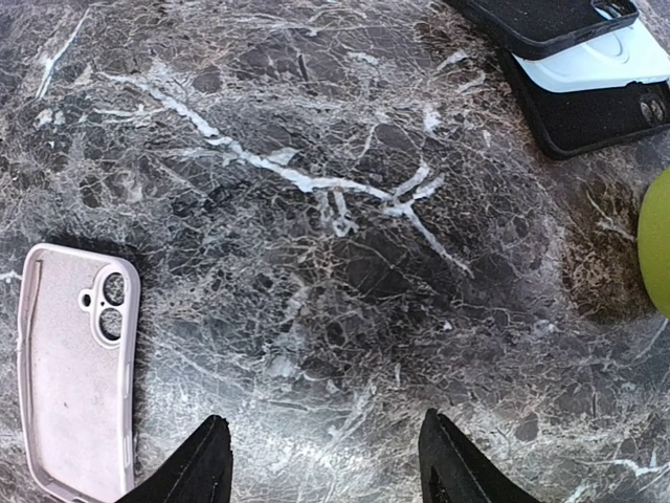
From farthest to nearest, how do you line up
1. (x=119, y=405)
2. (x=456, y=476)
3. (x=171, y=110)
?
(x=171, y=110)
(x=119, y=405)
(x=456, y=476)

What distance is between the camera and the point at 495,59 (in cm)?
16.7

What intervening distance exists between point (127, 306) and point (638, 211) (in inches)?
11.38

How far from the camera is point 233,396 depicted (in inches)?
6.09

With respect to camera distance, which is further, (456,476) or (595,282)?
(595,282)

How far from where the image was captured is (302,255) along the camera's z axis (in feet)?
0.522

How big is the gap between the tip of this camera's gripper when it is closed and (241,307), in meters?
0.079

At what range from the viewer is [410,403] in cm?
15.6

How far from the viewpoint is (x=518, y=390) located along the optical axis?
156 millimetres

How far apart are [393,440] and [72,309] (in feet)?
0.570

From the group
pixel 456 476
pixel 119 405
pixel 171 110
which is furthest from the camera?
pixel 171 110

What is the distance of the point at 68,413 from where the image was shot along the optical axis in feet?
0.487

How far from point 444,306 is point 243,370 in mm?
97

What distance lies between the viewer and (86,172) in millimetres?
160

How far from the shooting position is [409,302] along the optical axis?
0.520ft

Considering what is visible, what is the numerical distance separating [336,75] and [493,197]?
3.87 inches

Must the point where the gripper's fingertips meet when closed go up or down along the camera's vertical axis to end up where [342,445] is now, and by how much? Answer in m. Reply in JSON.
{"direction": "down", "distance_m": 0.040}

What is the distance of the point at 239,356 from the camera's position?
0.511 ft

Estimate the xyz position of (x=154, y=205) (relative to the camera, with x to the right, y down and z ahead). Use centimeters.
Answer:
(-8.3, -2.2, 15.9)

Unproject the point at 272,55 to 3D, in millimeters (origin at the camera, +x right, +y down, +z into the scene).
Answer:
(-27, -102, 165)

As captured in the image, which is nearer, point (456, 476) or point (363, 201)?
point (456, 476)

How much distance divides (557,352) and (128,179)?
24.0 centimetres

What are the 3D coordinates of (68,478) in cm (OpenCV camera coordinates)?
(-15.4, 13.5, 14.7)

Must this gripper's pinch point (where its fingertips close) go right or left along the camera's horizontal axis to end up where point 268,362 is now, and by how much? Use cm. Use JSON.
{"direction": "left", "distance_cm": 2.6}

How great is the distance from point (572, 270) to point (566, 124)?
79mm

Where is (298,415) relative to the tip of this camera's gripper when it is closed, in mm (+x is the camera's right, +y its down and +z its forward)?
(-13, 23, 61)
